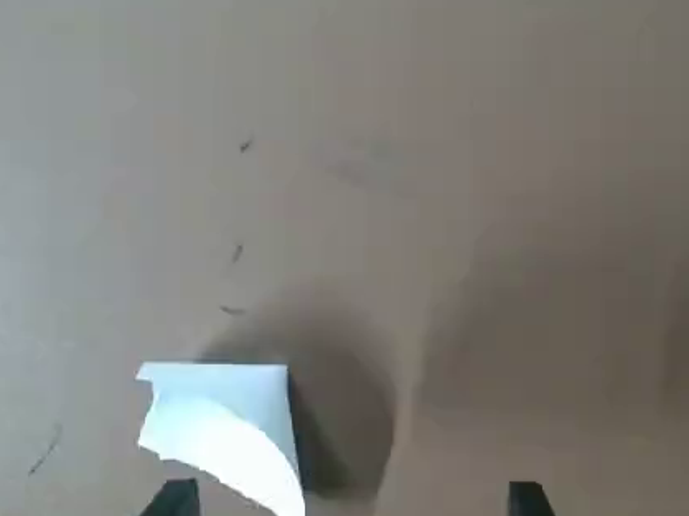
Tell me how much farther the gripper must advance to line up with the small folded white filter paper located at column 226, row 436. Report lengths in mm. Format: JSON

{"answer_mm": 45}

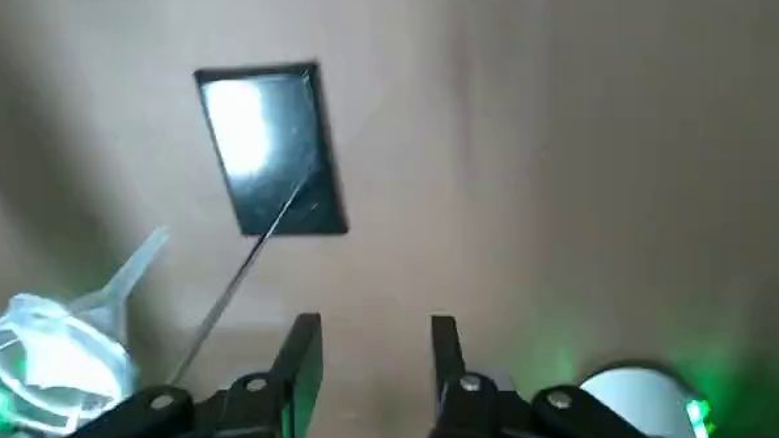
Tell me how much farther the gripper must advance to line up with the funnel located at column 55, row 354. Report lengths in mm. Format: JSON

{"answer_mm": 81}

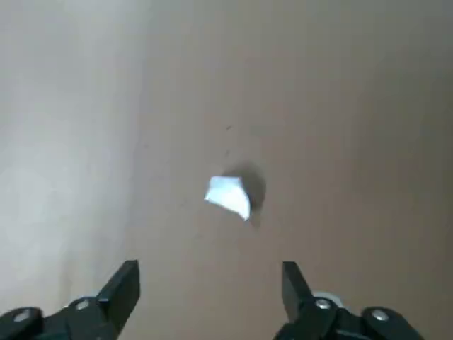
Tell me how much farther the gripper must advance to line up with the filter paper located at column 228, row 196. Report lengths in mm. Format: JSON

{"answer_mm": 235}

